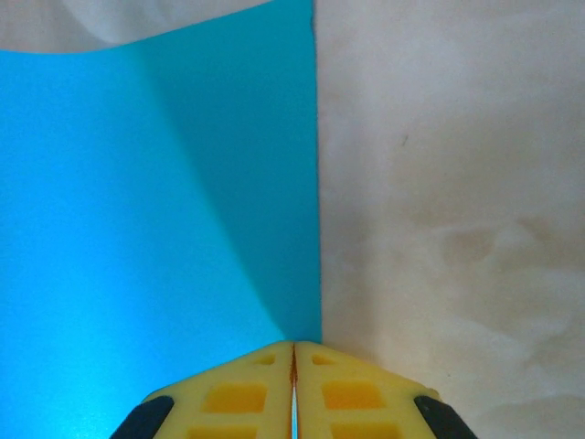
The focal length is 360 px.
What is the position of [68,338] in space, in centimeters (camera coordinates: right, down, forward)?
(-8.8, 4.5, 13.9)

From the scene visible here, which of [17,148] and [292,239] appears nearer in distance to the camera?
[292,239]

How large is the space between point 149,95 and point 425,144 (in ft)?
0.251

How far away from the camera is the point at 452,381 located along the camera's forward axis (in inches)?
2.95

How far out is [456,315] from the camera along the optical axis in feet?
0.235

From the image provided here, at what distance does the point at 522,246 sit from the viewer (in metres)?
0.063

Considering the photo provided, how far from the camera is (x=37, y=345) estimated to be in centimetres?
14.7

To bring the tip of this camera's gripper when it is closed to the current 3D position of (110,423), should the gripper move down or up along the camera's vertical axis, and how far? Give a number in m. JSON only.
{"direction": "down", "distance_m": 0.045}

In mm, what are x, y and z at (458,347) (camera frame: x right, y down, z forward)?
(34, 25, 73)

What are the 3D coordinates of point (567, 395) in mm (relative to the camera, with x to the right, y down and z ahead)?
(49, 31, 64)

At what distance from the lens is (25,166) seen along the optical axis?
12.6 centimetres

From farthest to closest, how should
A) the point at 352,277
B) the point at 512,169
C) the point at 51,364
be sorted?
the point at 51,364 → the point at 352,277 → the point at 512,169

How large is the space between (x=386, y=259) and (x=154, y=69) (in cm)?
8.0

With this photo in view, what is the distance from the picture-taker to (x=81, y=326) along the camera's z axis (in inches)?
5.28

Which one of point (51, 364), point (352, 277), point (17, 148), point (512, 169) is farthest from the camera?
point (51, 364)

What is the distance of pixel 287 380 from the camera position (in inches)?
2.75

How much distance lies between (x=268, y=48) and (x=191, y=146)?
1.31 inches

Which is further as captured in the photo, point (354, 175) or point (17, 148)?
point (17, 148)

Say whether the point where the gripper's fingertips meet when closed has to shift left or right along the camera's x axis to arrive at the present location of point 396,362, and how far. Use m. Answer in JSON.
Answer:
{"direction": "right", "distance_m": 0.023}

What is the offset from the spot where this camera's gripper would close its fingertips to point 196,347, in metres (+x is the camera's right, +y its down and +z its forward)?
(-0.031, 0.004, 0.020)

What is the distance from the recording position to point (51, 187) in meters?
0.124

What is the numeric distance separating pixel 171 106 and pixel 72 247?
66mm

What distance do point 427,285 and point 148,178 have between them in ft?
0.270

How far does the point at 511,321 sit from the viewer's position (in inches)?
2.62

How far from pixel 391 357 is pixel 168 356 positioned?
2.99 inches

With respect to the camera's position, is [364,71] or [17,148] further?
[17,148]

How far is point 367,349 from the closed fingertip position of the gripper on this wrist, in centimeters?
2.0
